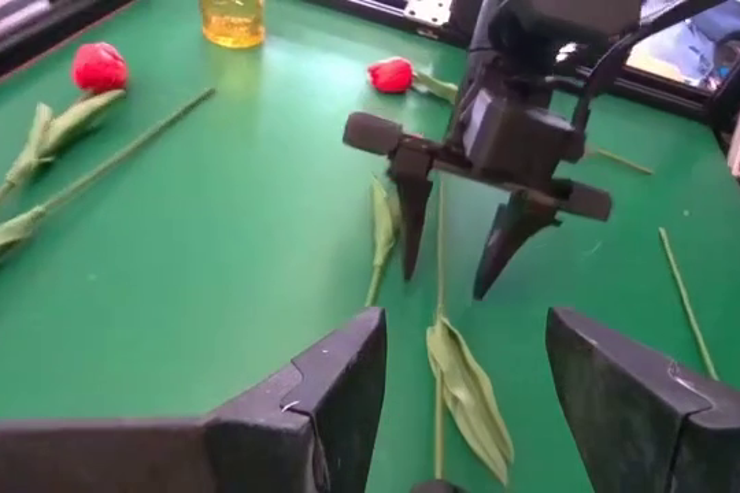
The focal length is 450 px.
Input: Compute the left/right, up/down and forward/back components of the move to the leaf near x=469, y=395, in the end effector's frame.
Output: 0.014 metres right, 0.113 metres down, 0.120 metres forward.
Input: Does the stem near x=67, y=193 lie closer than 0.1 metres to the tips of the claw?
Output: No.
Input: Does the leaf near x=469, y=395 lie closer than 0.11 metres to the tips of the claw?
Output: No.
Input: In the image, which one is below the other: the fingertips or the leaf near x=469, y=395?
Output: The leaf near x=469, y=395.
